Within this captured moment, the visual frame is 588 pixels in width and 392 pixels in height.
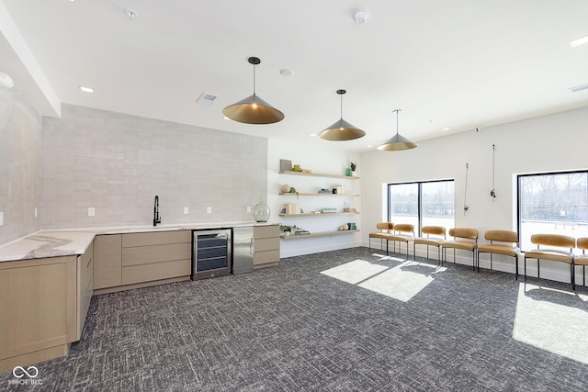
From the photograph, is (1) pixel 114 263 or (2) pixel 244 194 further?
(2) pixel 244 194

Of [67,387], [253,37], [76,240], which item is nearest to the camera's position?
[67,387]

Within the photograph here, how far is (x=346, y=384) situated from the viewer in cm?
200

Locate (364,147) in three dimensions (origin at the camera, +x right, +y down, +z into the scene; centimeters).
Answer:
(193, -134, 729)

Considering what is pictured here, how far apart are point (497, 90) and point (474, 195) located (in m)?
2.70

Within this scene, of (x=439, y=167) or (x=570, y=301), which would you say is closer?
(x=570, y=301)

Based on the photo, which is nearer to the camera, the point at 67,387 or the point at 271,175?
the point at 67,387

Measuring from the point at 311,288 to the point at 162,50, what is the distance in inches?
145

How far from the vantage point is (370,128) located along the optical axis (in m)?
5.44

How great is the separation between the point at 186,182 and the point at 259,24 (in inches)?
142

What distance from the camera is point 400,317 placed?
3152mm

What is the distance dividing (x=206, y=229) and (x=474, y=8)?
14.7 feet

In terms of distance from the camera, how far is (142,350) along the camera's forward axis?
246cm

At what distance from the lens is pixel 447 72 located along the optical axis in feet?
10.5

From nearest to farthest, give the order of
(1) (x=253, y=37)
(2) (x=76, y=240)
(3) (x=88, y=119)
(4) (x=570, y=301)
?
1. (1) (x=253, y=37)
2. (2) (x=76, y=240)
3. (4) (x=570, y=301)
4. (3) (x=88, y=119)

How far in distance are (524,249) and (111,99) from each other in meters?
7.72

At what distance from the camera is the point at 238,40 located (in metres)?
2.60

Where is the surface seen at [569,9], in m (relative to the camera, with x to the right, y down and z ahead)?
(2.23, -1.51, 2.16)

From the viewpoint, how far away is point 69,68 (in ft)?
10.2

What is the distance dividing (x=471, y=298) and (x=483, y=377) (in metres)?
1.97

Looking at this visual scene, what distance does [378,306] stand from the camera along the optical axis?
11.4ft

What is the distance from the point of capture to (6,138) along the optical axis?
2781mm

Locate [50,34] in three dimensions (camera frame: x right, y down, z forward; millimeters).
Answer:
(-2279, -1511, 2484)
